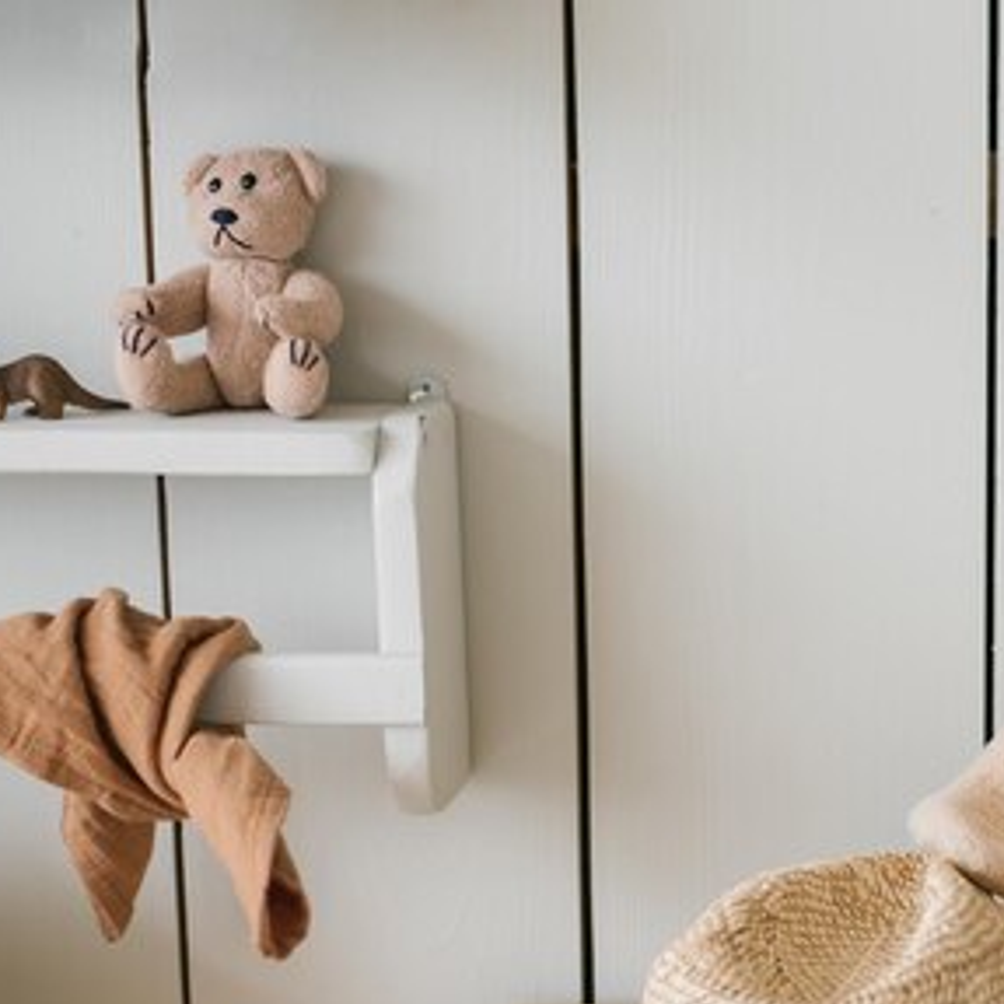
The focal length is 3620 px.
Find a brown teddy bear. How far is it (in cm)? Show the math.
Location: (239, 295)
Edge pixels: (197, 411), (288, 148)
Apparent size = √((288 - 197)² + (411 - 148)²) = 278 px
True size ≈ 11.1 cm
Distance from the camera = focal length · true size / apparent size = 3620 · 11.1 / 278 = 144.5 cm
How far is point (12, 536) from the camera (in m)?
1.51
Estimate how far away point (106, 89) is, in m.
1.48
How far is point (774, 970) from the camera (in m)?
1.34
